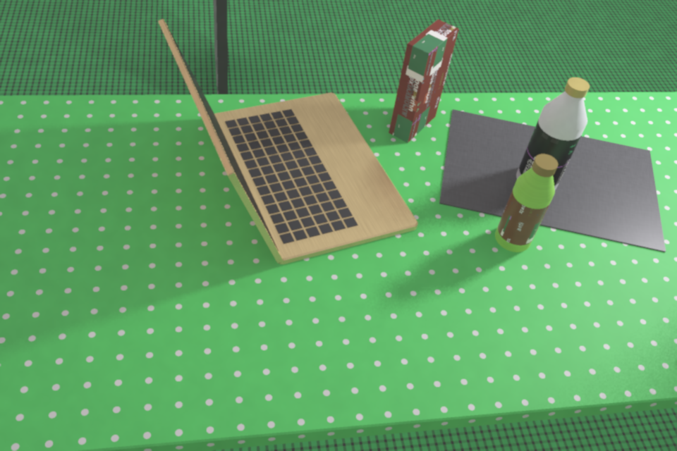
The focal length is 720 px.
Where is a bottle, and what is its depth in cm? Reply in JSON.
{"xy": [527, 205], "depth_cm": 94.9}
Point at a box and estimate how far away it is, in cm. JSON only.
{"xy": [422, 79], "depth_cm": 105.6}
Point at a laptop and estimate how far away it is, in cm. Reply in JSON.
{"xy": [302, 172], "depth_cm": 106.1}
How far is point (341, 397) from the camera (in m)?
0.83
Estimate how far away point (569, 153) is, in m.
1.04
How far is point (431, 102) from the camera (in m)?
1.15
